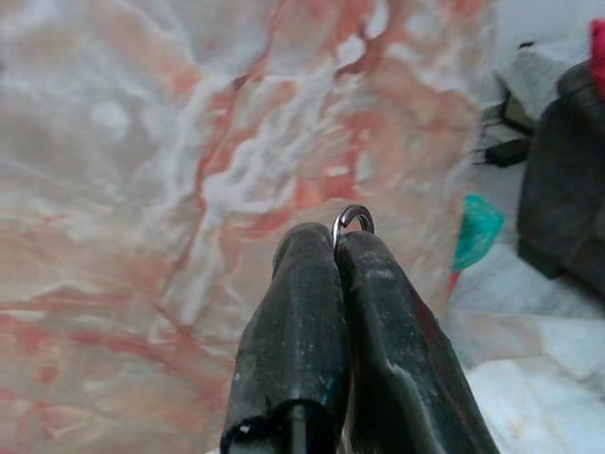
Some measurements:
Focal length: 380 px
The spot at pixel (244, 57) or the spot at pixel (187, 218), which one's closer? Reply in plain English.
Answer: The spot at pixel (244, 57), by the look of it.
The spot at pixel (8, 283) is how far from the camera? Roughly is fine. Reply in plain English.
Answer: Somewhere near 319mm.
please estimate depth for the spot at pixel (502, 363)
Roughly is fine. Reply in plain English.
Answer: Looks like 877mm.
Is the spot at pixel (408, 256) less than 260mm out from the lens? (yes/no)
Answer: no
Along the viewing direction, how far away is the spot at pixel (118, 49)? Roughly is fine. Reply in plain English.
Answer: Approximately 267mm.
Along the viewing direction, how far away is the spot at pixel (94, 362)? Roughly is fine. Reply in plain English.
Answer: About 393mm from the camera.
